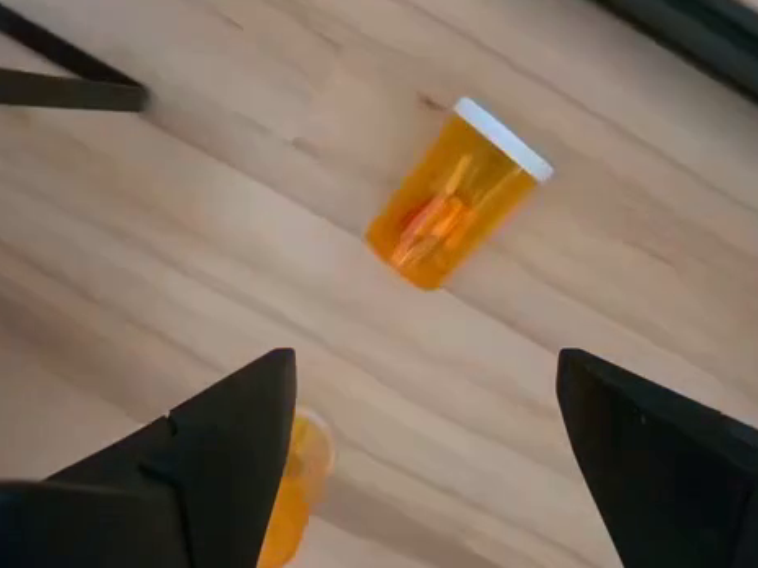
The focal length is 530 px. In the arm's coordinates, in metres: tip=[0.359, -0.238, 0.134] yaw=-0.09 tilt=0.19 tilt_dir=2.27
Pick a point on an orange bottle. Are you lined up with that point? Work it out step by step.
Orange bottle: at (448, 201)
Going straight down, the gripper lands at: (445, 259)
Error right in the picture ≈ 0.001 m
Error up in the picture ≈ 0.023 m
Picture right, in the arm's axes = (cos(yaw), sin(yaw)) = (cos(-0.09), sin(-0.09)) = (0.996, -0.090)
Picture up, in the arm's axes = (-sin(yaw), cos(yaw)) = (0.090, 0.996)
Move = error right * picture right + error up * picture up = 0.001 * (0.996, -0.090) + 0.023 * (0.090, 0.996) = (0.003, 0.023) m
New position = tip + move = (0.359, -0.238) + (0.003, 0.023) = (0.362, -0.215) m
Length of the move = sqrt(0.003^2 + 0.023^2) = 0.023 m
Lined up (within 0.02 m)? 0.023 >= 0.02, so no
